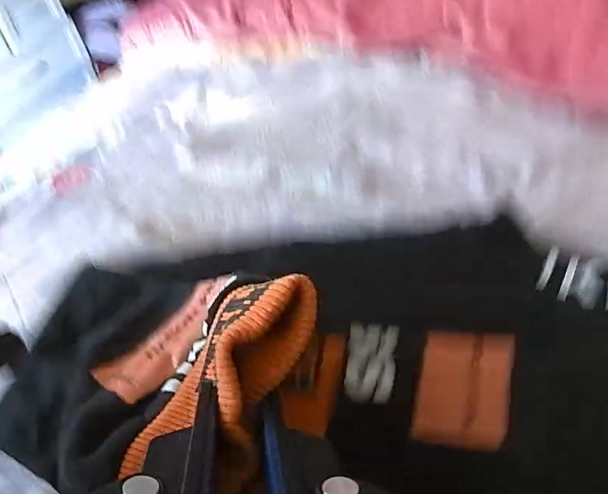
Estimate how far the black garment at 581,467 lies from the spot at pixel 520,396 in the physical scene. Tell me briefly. Approximately 4.3 cm.
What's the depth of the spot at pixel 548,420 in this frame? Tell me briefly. It's 16.6 cm away.
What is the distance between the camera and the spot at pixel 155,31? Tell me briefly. Roughly 78.8 cm from the viewpoint.
